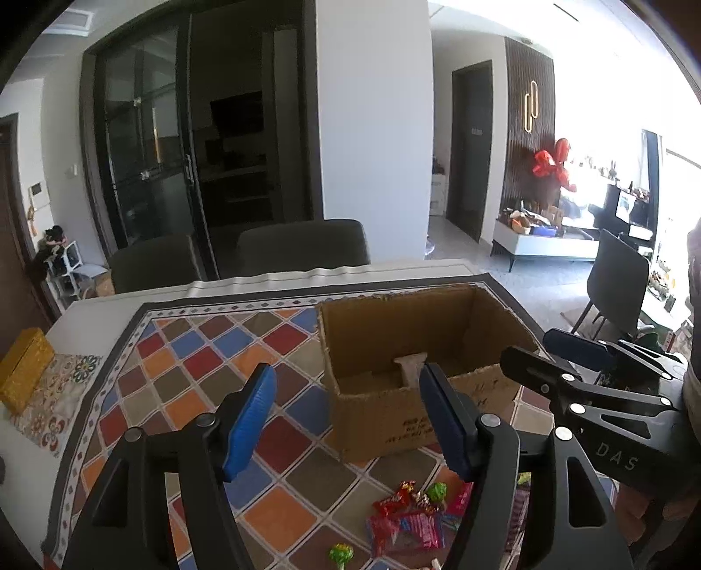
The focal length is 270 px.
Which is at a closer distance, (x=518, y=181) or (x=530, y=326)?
(x=530, y=326)

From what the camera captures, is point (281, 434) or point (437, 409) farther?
point (281, 434)

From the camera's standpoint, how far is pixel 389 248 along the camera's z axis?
1544 millimetres

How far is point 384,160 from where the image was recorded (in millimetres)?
1252

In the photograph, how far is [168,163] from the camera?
1180 millimetres

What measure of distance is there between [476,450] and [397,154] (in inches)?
56.29

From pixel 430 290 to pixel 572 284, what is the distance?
268.4 centimetres

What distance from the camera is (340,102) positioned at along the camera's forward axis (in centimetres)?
105.4

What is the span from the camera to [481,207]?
8.795 feet

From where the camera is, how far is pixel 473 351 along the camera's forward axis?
0.381 metres

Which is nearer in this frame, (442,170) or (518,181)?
(518,181)

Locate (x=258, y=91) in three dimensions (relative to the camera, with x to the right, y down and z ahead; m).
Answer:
(-1.055, -2.443, 2.364)

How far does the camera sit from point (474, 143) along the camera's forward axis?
2.542m

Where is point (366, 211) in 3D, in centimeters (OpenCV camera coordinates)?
(10.2, -46.5, 140.2)

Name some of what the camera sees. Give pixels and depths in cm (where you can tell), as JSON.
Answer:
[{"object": "yellow box", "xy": [24, 368]}, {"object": "diamond-patterned cloth", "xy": [197, 364], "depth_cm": 43.2}, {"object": "green-topped lollipop", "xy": [341, 555]}]

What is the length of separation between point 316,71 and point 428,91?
571 millimetres

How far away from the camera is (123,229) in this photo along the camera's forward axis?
1310mm

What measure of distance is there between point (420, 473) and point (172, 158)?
69.15 inches
